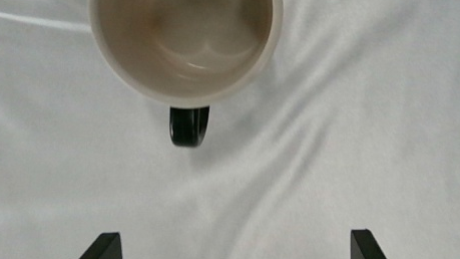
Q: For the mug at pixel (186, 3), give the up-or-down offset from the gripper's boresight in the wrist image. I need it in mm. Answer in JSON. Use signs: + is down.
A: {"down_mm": -109}
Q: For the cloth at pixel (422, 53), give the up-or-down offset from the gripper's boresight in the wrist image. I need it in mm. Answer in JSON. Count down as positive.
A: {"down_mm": -76}
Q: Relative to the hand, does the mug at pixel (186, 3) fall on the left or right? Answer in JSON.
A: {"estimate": "left"}
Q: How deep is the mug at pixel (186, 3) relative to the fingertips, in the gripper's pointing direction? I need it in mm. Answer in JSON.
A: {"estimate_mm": 109}
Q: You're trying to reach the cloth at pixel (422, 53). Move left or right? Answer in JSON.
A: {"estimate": "right"}
